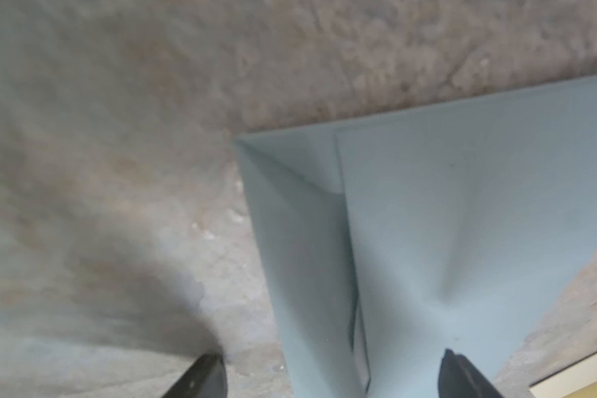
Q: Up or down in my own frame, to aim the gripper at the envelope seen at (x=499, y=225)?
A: Up
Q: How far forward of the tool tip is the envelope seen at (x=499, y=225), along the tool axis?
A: 1 cm
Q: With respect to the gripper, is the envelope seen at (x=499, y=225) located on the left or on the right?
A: Right
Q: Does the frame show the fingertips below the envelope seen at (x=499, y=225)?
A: Yes
